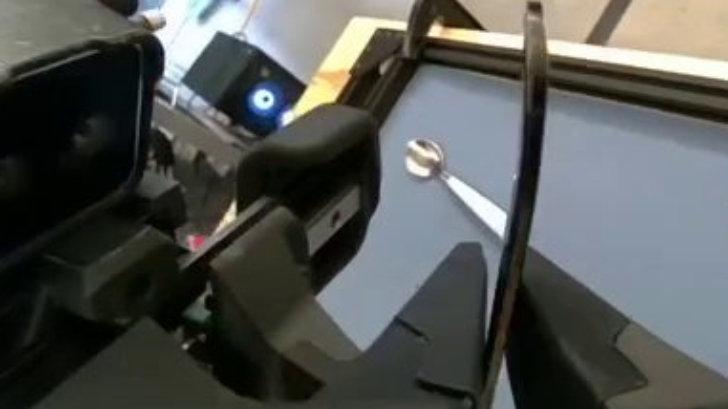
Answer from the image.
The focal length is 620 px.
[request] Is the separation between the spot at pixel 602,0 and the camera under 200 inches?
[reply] yes
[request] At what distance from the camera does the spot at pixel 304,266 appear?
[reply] 6.1 inches
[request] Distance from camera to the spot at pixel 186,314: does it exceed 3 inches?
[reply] yes
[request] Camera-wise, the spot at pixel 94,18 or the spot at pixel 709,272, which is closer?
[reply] the spot at pixel 94,18
